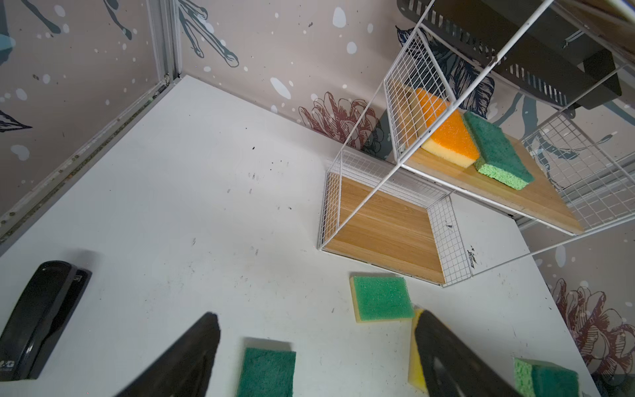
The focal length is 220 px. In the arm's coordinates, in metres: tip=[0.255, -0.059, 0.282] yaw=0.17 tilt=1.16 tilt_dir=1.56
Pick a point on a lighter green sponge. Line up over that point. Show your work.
Lighter green sponge: pixel (543, 379)
Spot straight below the gripper: (235, 362)
Error right in the image ≈ 0.262 m
Error up in the image ≈ -0.021 m
Image right, in the arm's axes = (cos(yaw), sin(yaw)) = (cos(0.17), sin(0.17)) = (0.986, 0.169)
Image up, in the arm's axes = (-sin(yaw), cos(yaw)) = (-0.169, 0.986)
Move = error right * image right + error up * image up = 0.262 * (0.986, 0.169) + (-0.021) * (-0.169, 0.986) = (0.262, 0.024) m
Goal = tip + move = (0.255, -0.059) + (0.262, 0.024) = (0.517, -0.035) m
Distance to move = sqrt(0.262^2 + 0.024^2) = 0.263 m
Lined up before moving (within 0.02 m)? 0.263 >= 0.02, so no
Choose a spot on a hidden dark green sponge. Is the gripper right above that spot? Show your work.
Hidden dark green sponge: pixel (268, 366)
Spot straight below the gripper: (235, 362)
Error right in the image ≈ 0.038 m
Error up in the image ≈ -0.004 m
Image right, in the arm's axes = (cos(yaw), sin(yaw)) = (cos(0.17), sin(0.17)) = (0.986, 0.169)
Image up, in the arm's axes = (-sin(yaw), cos(yaw)) = (-0.169, 0.986)
Move = error right * image right + error up * image up = 0.038 * (0.986, 0.169) + (-0.004) * (-0.169, 0.986) = (0.038, 0.002) m
Goal = tip + move = (0.255, -0.059) + (0.038, 0.002) = (0.293, -0.057) m
Distance to move = sqrt(0.038^2 + 0.002^2) = 0.038 m
Lined up (within 0.02 m)? 0.038 >= 0.02, so no
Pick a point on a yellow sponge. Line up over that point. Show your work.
Yellow sponge: pixel (450, 144)
Spot straight below the gripper: (235, 362)
Error right in the image ≈ 0.179 m
Error up in the image ≈ 0.188 m
Image right, in the arm's axes = (cos(yaw), sin(yaw)) = (cos(0.17), sin(0.17)) = (0.986, 0.169)
Image up, in the arm's axes = (-sin(yaw), cos(yaw)) = (-0.169, 0.986)
Move = error right * image right + error up * image up = 0.179 * (0.986, 0.169) + 0.188 * (-0.169, 0.986) = (0.145, 0.216) m
Goal = tip + move = (0.255, -0.059) + (0.145, 0.216) = (0.400, 0.157) m
Distance to move = sqrt(0.145^2 + 0.216^2) = 0.260 m
Lined up before moving (within 0.02 m)? 0.260 >= 0.02, so no
